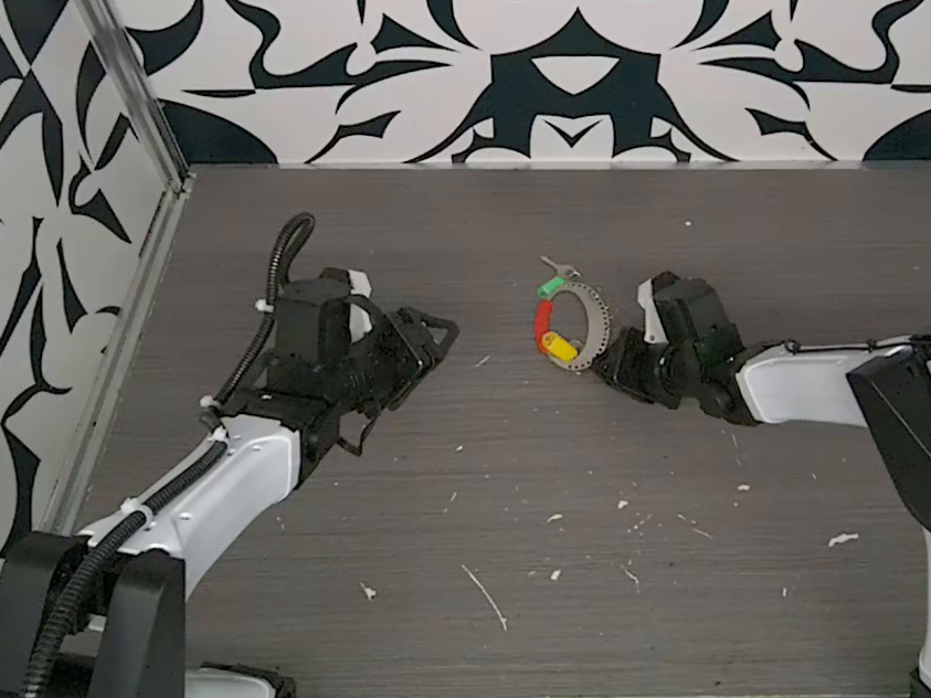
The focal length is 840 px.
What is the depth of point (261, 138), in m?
1.243
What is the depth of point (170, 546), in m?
0.472
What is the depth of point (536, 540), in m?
0.885
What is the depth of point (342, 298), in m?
0.707
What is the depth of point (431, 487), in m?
0.924
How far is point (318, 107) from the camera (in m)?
1.195
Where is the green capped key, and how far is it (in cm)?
(549, 287), 109.3 cm
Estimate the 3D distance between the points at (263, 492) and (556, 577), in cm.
37.3
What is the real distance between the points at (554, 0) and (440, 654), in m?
0.763
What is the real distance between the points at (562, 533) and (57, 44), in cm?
79.7
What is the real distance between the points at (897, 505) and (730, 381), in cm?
17.8
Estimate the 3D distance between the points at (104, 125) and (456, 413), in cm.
61.0
